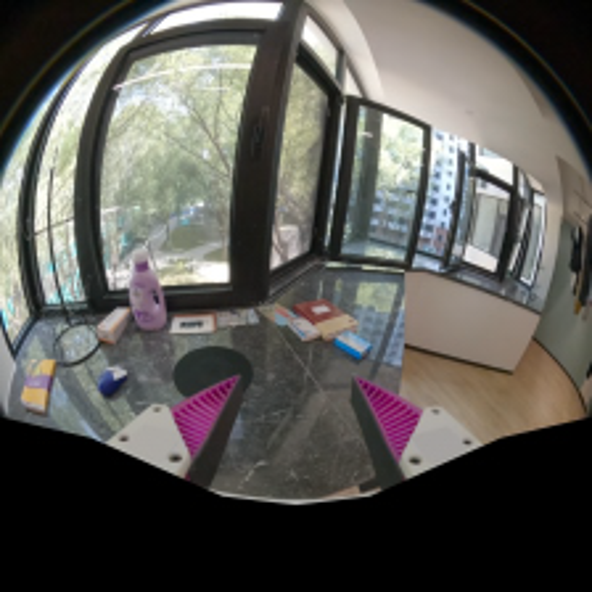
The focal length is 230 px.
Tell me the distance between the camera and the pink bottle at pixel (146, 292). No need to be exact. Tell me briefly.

The pink bottle at pixel (146, 292) sits about 24 inches away.

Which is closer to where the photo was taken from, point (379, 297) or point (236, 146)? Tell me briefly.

Point (236, 146) is nearer the lens.

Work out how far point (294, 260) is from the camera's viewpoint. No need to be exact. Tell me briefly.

It's about 51 inches away.

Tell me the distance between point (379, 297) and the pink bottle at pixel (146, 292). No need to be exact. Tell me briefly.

The distance is about 40 inches.

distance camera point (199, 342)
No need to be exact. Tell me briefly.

About 26 inches.

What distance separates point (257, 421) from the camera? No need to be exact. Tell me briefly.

Somewhere near 18 inches.

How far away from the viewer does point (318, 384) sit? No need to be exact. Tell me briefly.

Point (318, 384) sits about 22 inches away.

